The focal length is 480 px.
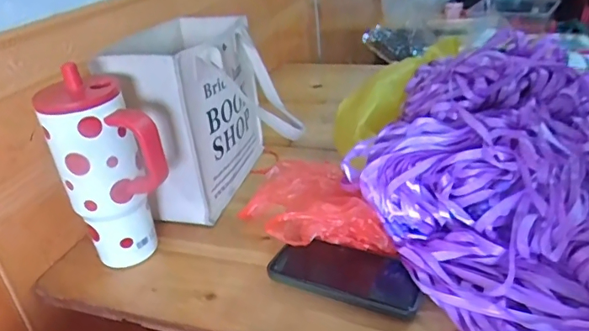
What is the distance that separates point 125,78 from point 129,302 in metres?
0.259

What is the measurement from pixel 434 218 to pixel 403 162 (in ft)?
0.233

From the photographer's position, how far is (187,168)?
1.969 feet

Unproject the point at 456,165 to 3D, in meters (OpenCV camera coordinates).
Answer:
(0.178, 0.000, 0.527)

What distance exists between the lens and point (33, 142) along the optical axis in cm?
56.4

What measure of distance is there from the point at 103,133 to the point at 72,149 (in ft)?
0.119

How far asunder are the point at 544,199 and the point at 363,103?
0.300 m

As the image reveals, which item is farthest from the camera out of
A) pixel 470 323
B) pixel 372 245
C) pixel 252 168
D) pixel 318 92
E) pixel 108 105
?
pixel 318 92

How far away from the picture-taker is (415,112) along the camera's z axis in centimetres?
65.7

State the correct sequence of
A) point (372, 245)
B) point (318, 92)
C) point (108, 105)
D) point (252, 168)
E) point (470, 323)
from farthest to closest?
point (318, 92)
point (252, 168)
point (372, 245)
point (108, 105)
point (470, 323)

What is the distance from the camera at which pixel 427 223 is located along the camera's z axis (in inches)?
20.85

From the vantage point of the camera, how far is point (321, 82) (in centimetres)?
113.7

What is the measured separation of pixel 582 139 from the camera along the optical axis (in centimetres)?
54.8

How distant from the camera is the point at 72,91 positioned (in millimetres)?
498

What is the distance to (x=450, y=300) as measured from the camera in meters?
0.452

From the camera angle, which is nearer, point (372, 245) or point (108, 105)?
point (108, 105)

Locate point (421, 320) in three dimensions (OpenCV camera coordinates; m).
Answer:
(0.123, 0.151, 0.465)

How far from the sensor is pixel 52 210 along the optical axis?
612 mm

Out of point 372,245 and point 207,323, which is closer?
point 207,323

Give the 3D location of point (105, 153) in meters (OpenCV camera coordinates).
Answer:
(-0.197, -0.013, 0.500)

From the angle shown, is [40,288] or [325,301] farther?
[40,288]

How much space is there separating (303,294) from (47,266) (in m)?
0.325

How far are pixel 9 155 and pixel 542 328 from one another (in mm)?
566
